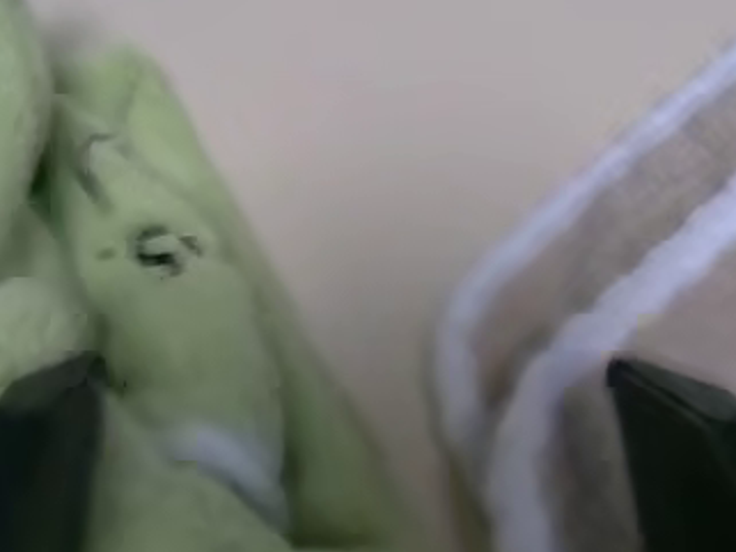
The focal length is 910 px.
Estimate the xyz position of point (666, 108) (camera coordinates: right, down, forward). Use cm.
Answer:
(6.7, -3.8, 21.5)

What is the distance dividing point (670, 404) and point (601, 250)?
0.327 feet

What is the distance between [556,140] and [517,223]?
2.3 centimetres

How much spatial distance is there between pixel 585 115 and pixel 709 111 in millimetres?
26

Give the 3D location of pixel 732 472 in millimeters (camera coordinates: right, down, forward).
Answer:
(36, 20, 95)

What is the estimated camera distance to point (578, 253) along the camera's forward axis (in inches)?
8.14

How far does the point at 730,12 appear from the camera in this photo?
22.0cm

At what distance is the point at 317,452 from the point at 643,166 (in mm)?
99

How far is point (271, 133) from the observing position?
9.17 inches

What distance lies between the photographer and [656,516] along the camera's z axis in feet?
0.37

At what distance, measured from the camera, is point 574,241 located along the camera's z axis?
20.8cm

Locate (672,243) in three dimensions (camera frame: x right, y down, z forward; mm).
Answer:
(65, -7, 204)

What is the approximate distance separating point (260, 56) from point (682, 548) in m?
0.18

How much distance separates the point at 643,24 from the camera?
0.22m

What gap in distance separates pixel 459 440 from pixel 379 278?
1.68 inches

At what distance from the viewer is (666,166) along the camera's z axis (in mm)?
210

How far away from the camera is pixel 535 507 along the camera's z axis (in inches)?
7.34

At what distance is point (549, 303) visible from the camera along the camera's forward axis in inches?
8.03
